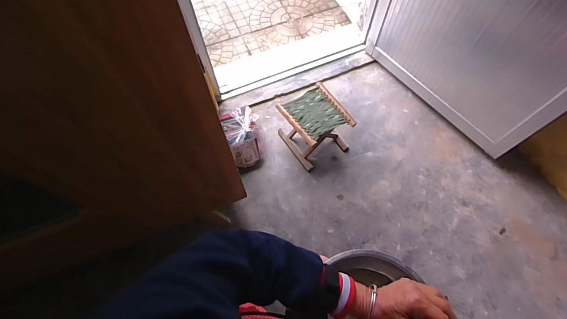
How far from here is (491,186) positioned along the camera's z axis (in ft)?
4.707

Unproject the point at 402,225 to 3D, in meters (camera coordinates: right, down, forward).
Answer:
(0.550, 0.304, 1.373)

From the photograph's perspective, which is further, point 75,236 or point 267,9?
point 267,9

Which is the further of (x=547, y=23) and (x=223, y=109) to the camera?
(x=223, y=109)

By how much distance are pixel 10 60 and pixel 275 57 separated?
5.246ft

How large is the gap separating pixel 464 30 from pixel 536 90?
36.3 centimetres

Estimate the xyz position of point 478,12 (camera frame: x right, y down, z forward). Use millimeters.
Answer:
(758, -571, 1158)

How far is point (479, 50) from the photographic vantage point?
124.7 centimetres

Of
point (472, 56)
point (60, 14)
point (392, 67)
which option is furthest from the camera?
point (392, 67)

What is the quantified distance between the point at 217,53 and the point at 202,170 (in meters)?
1.423

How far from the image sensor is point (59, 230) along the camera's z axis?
121.5 cm

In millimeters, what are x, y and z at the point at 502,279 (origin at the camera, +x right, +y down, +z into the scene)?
(935, 512, 1275)

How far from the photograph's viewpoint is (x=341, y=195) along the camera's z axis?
1.446 metres

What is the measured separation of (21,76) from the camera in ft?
1.524

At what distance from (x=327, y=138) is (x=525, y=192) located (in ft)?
3.181

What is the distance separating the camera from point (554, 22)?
1.007 m

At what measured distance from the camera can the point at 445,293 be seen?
125.2 centimetres

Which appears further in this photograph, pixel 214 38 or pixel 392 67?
pixel 214 38

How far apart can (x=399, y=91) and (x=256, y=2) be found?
4.256ft

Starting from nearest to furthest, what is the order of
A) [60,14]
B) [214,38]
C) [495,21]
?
1. [60,14]
2. [495,21]
3. [214,38]

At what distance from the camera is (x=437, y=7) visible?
127.8cm

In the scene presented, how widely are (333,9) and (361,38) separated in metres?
0.591

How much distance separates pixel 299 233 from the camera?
1.373 meters
